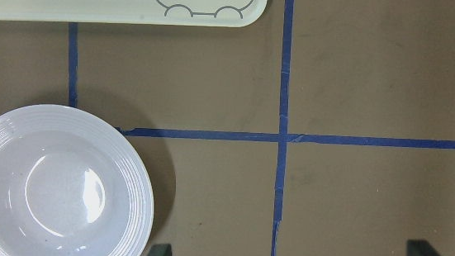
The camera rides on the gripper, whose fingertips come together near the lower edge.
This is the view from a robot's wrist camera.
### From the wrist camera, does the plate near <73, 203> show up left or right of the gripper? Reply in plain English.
Left, judging by the image.

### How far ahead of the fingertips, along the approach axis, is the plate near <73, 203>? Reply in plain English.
The plate near <73, 203> is 28.5 centimeters ahead.

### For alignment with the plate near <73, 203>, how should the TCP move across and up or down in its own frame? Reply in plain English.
Move 23.1 centimeters left and 8.2 centimeters down.

